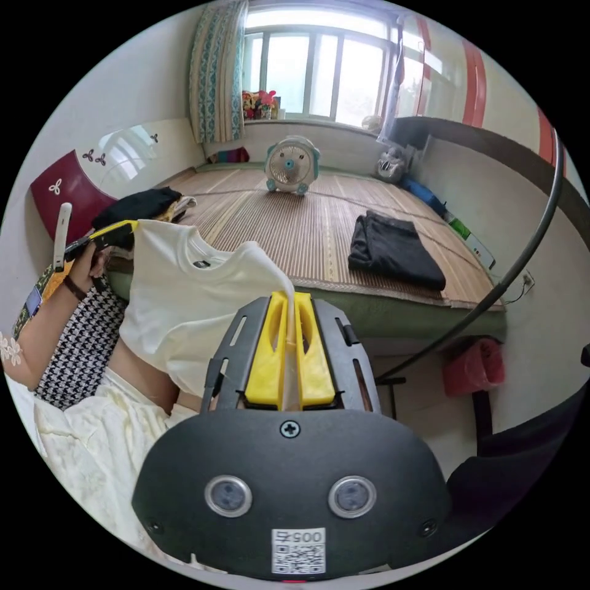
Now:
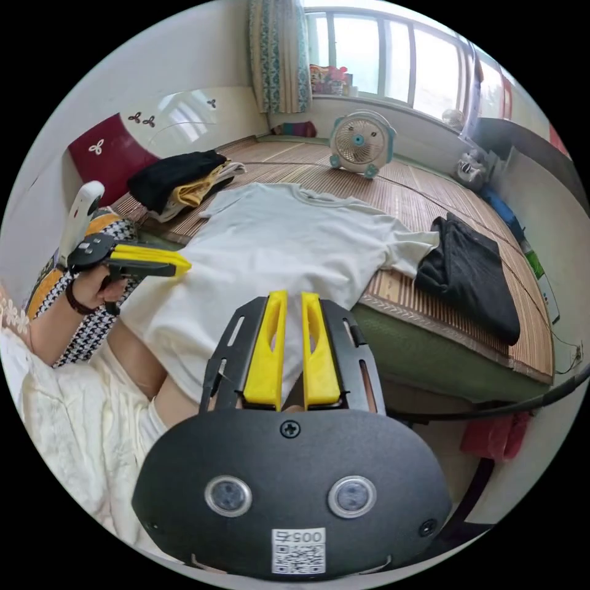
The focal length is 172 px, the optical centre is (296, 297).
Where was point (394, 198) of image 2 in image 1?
[323, 208]
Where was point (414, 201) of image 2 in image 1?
[340, 207]
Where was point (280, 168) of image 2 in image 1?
[225, 197]
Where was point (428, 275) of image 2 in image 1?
[356, 257]
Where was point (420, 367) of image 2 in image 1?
[371, 322]
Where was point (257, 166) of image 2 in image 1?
[203, 198]
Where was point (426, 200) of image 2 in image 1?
[350, 203]
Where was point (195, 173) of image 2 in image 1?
[157, 210]
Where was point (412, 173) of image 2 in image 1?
[336, 182]
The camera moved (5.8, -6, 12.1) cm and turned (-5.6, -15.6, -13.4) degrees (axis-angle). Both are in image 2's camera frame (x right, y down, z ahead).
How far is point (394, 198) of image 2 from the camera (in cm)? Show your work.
Match in image 1: (323, 208)
Lens distortion: too large to triangulate
Depth by eye ≈ 57.8 cm
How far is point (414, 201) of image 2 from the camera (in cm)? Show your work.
Match in image 1: (340, 207)
Lens distortion: too large to triangulate
Depth by eye ≈ 57.0 cm
